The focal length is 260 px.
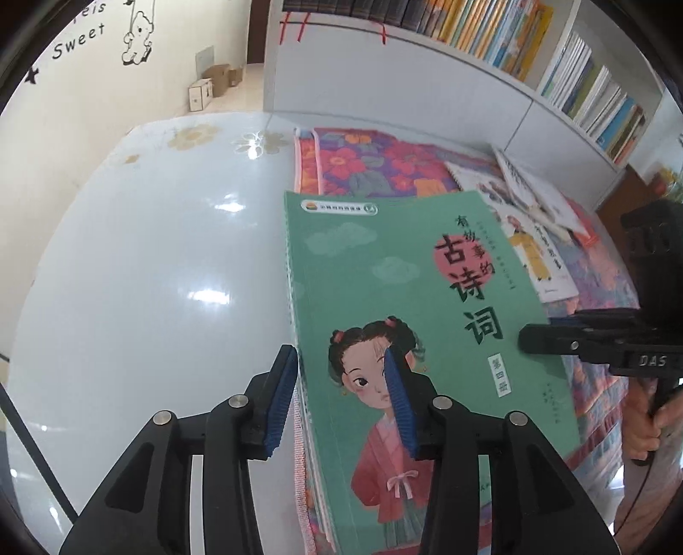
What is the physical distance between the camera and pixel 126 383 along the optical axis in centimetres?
13.7

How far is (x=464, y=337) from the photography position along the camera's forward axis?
14.3 cm

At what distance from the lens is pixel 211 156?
28.7cm

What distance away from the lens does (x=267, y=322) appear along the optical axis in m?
0.185

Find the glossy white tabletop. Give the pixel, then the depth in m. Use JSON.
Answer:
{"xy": [150, 255], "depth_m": 0.197}

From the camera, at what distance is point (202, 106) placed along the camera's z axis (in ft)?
5.871

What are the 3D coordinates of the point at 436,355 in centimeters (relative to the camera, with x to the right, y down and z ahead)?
(5.5, 4.0, 13.6)

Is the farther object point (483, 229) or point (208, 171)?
point (208, 171)

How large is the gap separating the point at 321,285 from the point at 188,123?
1.388ft

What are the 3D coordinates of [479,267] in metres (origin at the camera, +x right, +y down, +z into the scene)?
(0.100, -0.012, 0.167)

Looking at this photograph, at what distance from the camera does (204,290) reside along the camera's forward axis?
7.48 inches

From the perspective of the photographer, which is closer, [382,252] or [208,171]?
[382,252]

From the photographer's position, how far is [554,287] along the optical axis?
25.2 centimetres

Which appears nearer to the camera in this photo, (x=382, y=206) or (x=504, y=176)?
(x=382, y=206)

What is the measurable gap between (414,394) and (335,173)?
24.9 cm

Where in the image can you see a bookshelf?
[512, 38]

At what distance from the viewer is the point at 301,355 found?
124 millimetres

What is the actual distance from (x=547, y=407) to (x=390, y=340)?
12.3 cm

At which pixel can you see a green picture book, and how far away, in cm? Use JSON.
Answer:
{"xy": [383, 278], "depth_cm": 15.6}

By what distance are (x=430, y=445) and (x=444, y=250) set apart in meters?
0.140
